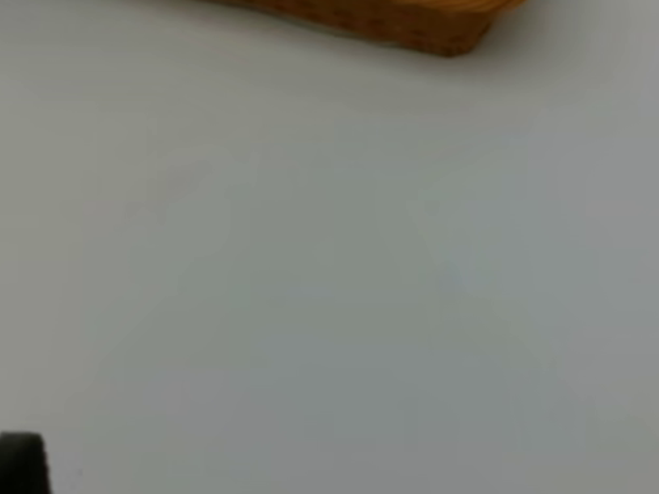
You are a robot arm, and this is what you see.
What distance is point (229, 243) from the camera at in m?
Approximately 0.433 metres.
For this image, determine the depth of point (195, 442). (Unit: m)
Approximately 0.369 metres.
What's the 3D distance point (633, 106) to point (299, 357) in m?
Approximately 0.268 metres.
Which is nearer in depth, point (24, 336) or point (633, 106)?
Point (24, 336).
